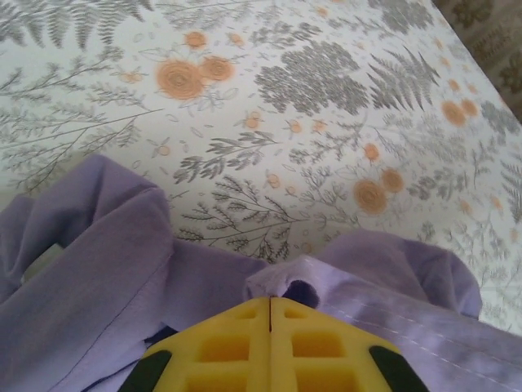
> right of the claw: the purple cloth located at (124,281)?
no
> right of the claw: the flowered table cover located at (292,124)?
yes
> What's the remaining forward stroke to the flowered table cover?
roughly 25.7 cm
